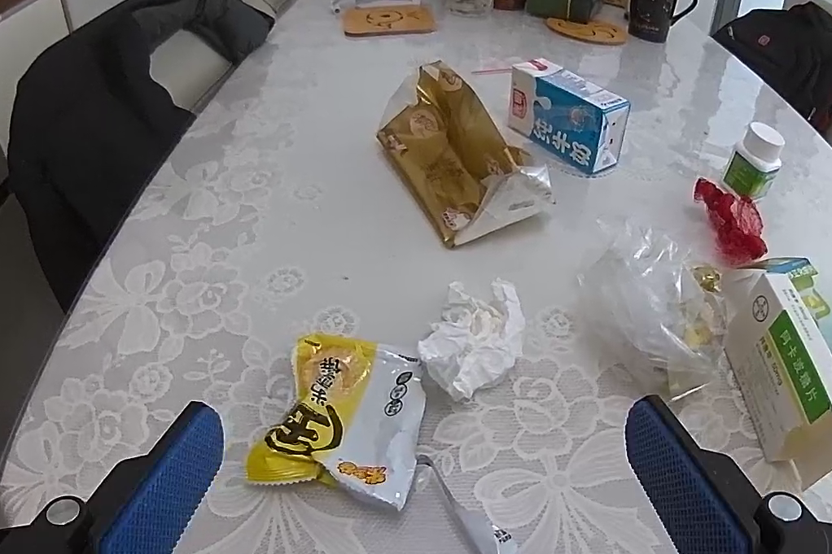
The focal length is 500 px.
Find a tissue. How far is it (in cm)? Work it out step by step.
Location: (469, 351)
Endpoints: (441, 319), (515, 359)
Apparent size = √((515 - 441)² + (359 - 319)²) = 84 px
Real size ≈ 4.3 cm
Distance = focal length · real size / apparent size = 500 · 4.3 / 84 = 25.6 cm
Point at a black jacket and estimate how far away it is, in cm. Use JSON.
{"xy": [94, 127], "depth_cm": 37.5}
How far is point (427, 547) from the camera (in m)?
0.201
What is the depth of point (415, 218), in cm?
36.4
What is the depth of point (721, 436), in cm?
23.4
